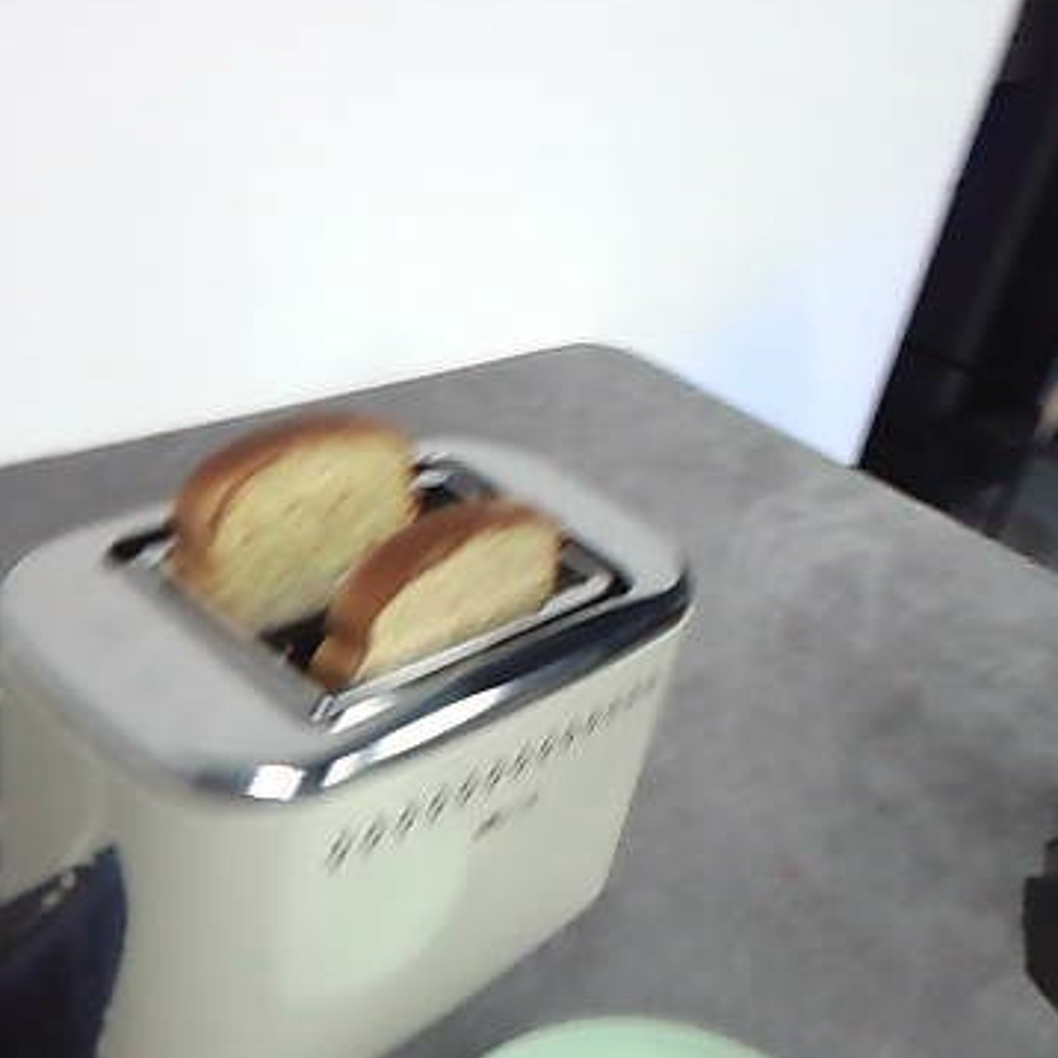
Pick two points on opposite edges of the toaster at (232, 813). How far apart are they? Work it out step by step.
Physical span ≈ 25.3 cm
Edges: (1, 868), (657, 713)
Span in pixels = sqrt((657 - 1)^2 + (868 - 713)^2) = 674 px
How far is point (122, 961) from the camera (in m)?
0.104
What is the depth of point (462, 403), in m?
1.085
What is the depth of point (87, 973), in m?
0.099
